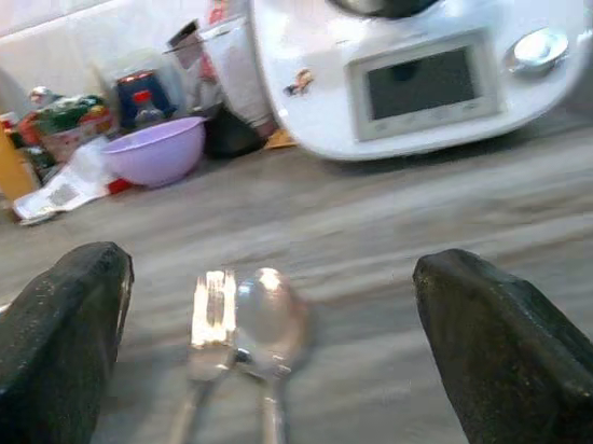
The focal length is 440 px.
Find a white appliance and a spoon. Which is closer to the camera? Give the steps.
White appliance: pixel (424, 75), depth ≈ 38.2 cm
Spoon: pixel (269, 347), depth ≈ 22.2 cm
Depths: 22.2 < 38.2
Closer: spoon
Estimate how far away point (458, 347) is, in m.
0.083
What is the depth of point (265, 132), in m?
0.623
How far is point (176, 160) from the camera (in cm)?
56.3
